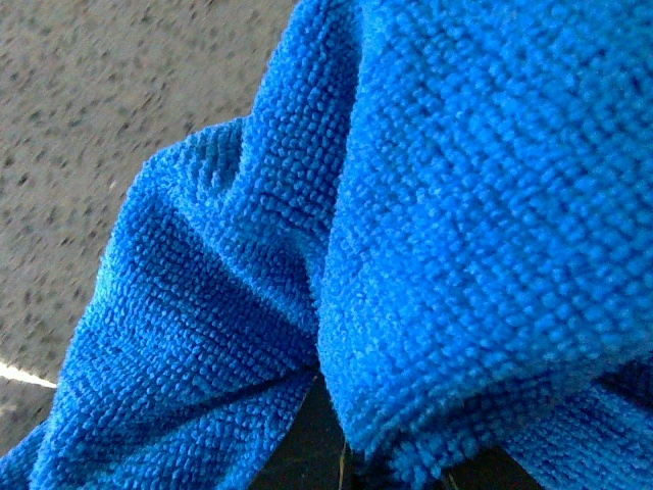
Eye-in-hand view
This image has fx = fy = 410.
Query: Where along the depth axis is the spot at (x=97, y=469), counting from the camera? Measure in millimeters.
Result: About 80 millimeters from the camera.
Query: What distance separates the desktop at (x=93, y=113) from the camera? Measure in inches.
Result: 4.4 inches from the camera.
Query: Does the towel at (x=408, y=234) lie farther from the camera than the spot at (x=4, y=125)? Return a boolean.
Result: False
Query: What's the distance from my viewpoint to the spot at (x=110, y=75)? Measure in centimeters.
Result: About 11.2 centimeters.
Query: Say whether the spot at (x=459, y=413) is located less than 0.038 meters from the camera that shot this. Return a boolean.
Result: False
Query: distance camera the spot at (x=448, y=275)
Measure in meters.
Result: I'd say 0.055 meters.
